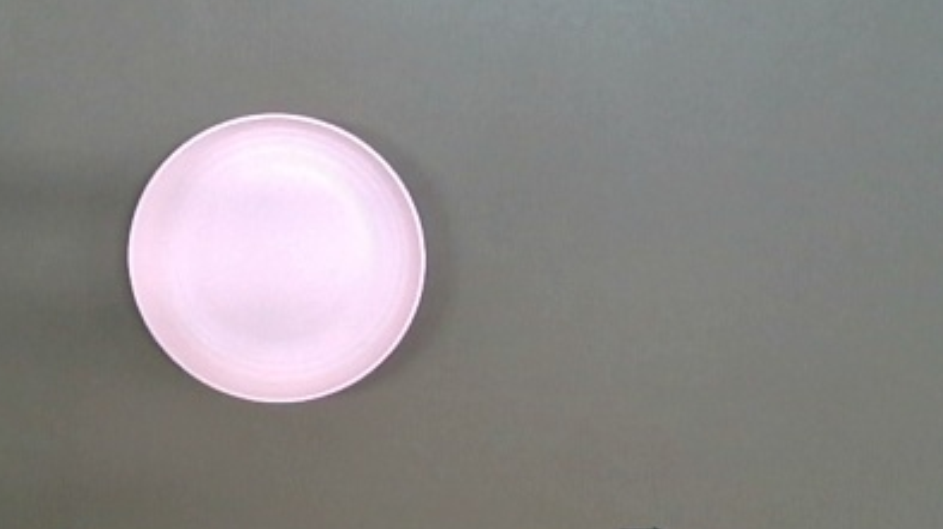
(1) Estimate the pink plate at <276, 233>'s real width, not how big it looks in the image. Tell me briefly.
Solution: The pink plate at <276, 233> measures 7.8 inches across.
